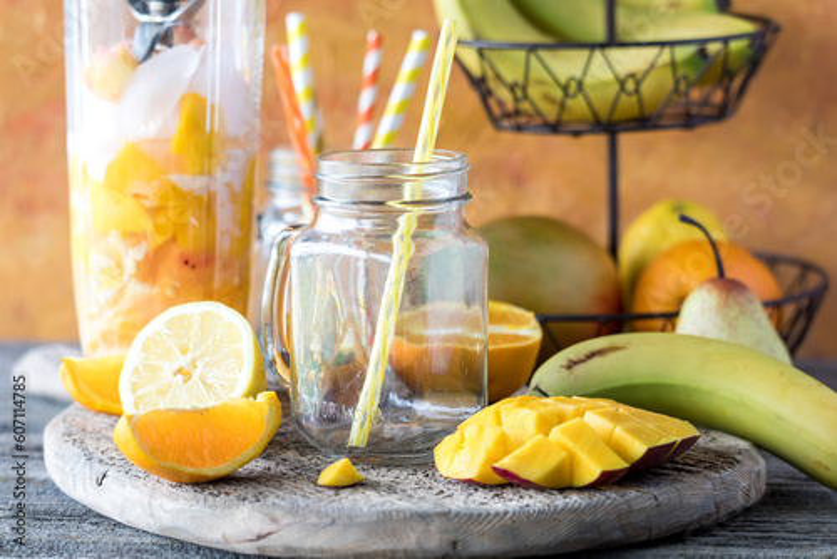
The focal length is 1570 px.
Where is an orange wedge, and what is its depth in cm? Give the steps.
Location: (200, 437)
Endpoints: (121, 451), (278, 424)
Apparent span = sqrt((278 - 121)**2 + (451 - 424)**2) = 159 px
Actual span ~ 6.9 cm
Distance from the camera = focal length * actual span / apparent span = 1570 * 6.9 / 159 = 68.1 cm
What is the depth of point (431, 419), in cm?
71.8
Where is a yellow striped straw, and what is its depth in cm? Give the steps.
Location: (402, 241)
Endpoints: (359, 446), (452, 20)
Apparent span = sqrt((452 - 359)**2 + (446 - 20)**2) = 436 px
Actual span ~ 19.4 cm
Distance from the camera = focal length * actual span / apparent span = 1570 * 19.4 / 436 = 69.9 cm
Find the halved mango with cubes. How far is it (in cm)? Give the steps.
Location: (561, 444)
Endpoints: (434, 454), (698, 434)
Apparent span = sqrt((698 - 434)**2 + (454 - 434)**2) = 265 px
Actual span ~ 11.3 cm
Distance from the camera = focal length * actual span / apparent span = 1570 * 11.3 / 265 = 66.9 cm
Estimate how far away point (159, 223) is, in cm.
80.0
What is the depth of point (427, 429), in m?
0.714
